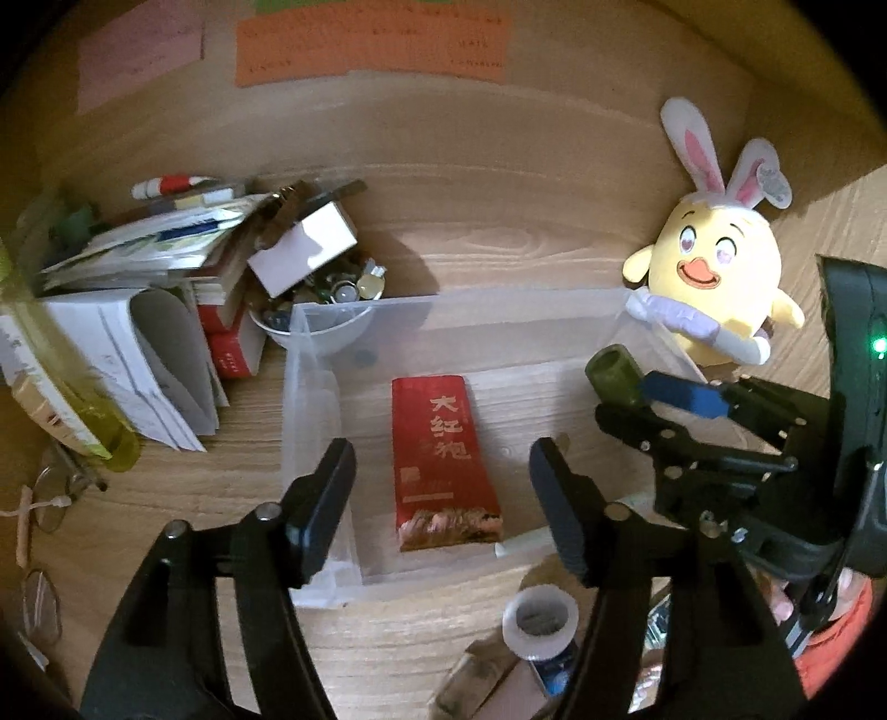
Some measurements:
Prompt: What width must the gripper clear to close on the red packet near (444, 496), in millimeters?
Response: 52

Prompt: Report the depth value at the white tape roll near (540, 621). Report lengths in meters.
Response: 0.138

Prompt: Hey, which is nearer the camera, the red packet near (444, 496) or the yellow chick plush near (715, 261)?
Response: red packet

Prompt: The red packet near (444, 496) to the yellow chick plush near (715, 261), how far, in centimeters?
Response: 30.0

